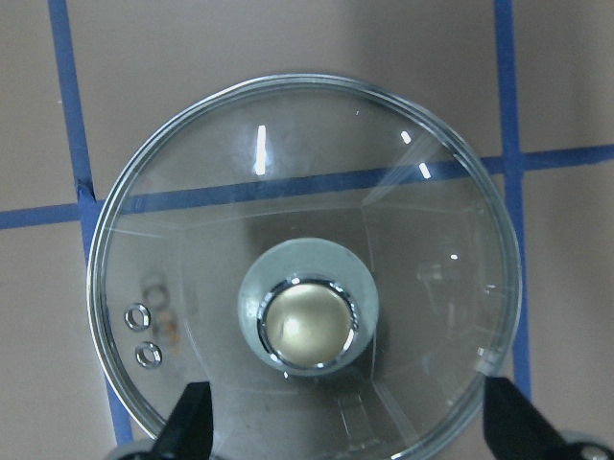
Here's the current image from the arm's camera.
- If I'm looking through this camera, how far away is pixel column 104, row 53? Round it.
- 26 cm
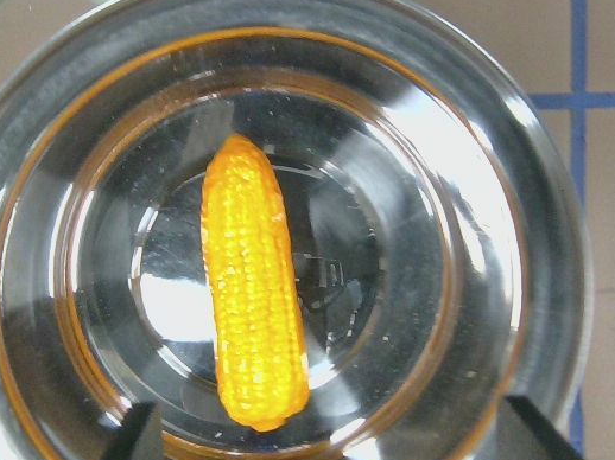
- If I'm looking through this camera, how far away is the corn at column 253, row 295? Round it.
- 26 cm
